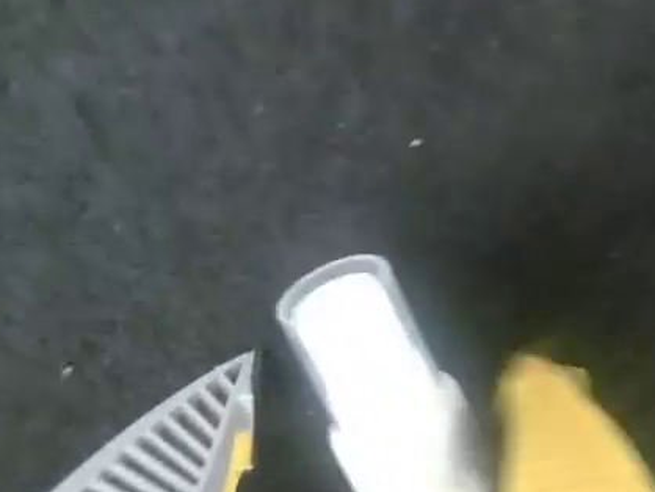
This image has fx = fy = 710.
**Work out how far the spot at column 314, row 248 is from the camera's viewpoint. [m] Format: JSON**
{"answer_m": 0.115}

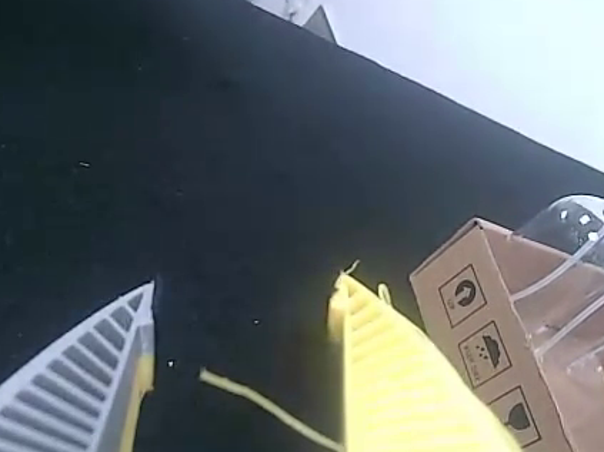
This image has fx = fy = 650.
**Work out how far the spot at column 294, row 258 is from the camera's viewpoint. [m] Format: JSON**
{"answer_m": 0.307}

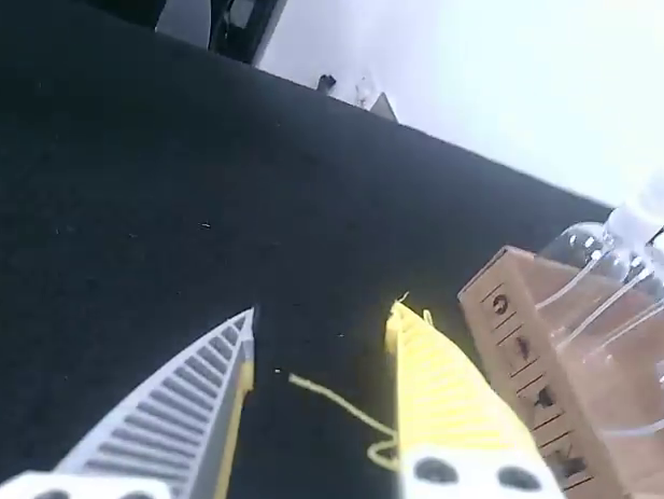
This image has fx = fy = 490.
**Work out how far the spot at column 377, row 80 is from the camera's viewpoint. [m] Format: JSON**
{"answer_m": 1.534}

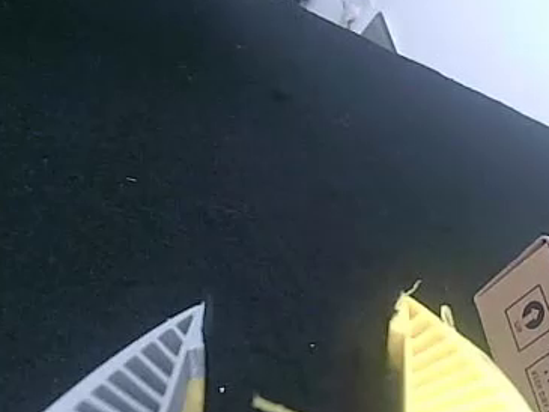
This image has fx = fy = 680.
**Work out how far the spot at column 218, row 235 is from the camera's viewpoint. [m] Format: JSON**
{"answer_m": 0.277}

